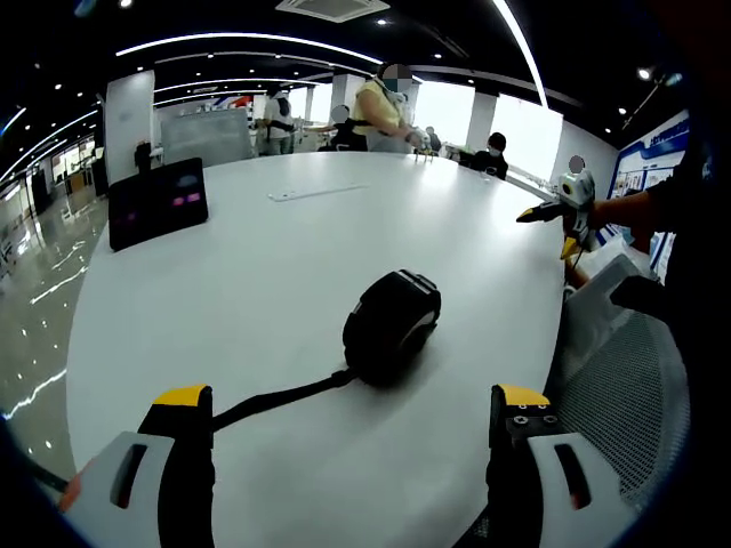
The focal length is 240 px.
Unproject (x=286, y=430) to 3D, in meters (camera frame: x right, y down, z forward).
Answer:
(-0.056, 0.117, 0.153)

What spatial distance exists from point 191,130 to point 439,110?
6.013 metres

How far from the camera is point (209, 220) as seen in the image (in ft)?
1.341

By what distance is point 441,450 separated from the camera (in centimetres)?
15.2

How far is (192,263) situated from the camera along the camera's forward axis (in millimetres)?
297

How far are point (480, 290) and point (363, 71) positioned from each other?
22.262ft

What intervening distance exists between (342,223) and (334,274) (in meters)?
0.167

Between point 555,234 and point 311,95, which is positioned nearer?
point 555,234

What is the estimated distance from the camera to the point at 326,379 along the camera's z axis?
0.627 ft

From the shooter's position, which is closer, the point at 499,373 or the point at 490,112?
the point at 499,373

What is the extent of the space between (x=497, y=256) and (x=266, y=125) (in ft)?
10.267

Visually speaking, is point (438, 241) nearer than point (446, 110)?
Yes

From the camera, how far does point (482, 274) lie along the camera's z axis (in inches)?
14.52

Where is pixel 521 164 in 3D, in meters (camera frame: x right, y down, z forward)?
(3.471, -2.423, 3.921)

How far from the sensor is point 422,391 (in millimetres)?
198

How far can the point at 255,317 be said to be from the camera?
240 millimetres

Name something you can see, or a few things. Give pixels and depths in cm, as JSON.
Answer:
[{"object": "case", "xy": [391, 323], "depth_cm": 16.1}]

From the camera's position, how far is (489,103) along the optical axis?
12.376ft
